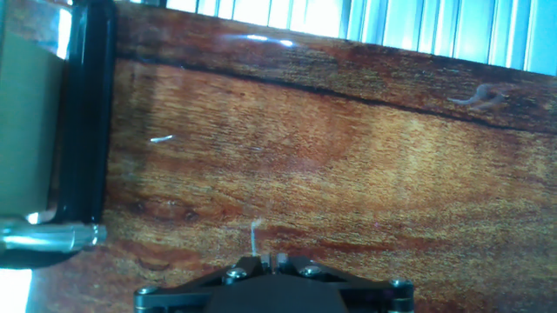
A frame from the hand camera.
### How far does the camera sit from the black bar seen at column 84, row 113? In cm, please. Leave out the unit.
38.9

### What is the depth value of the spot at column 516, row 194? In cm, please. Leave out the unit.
42.7

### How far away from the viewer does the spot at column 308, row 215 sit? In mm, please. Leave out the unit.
423

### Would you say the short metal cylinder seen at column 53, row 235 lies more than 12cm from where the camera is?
Yes.

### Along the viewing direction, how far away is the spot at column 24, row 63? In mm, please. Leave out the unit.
360

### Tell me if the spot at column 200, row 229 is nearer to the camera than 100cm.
Yes.

